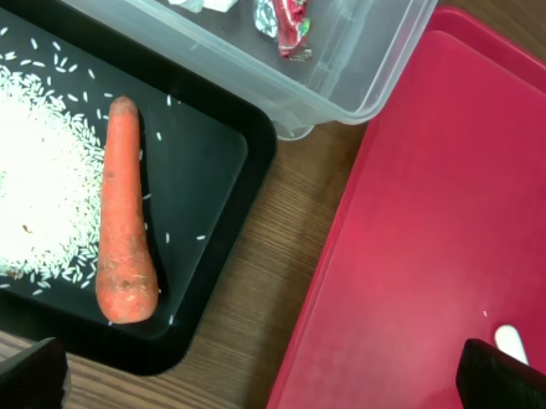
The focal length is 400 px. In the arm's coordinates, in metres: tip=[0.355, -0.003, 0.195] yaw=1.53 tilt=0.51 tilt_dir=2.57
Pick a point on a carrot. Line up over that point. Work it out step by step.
Carrot: at (125, 289)
Where the gripper would land: (187, 256)
Offset right in the image ≈ -0.040 m
Offset up in the image ≈ -0.014 m
Image right, in the arm's axes = (cos(yaw), sin(yaw)) = (cos(1.53), sin(1.53)) = (0.041, 0.999)
Image up, in the arm's axes = (-sin(yaw), cos(yaw)) = (-0.999, 0.041)
Move = offset right · image right + offset up · image up = -0.040 · (0.041, 0.999) + (-0.014) · (-0.999, 0.041) = (0.012, -0.041) m
Goal = tip + move = (0.355, -0.003) + (0.012, -0.041) = (0.367, -0.044) m
Length of the move = √(0.012² + (-0.041)²) = 0.043 m
Lined up to begin with (within 0.02 m)? 0.043 ≥ 0.02, so no
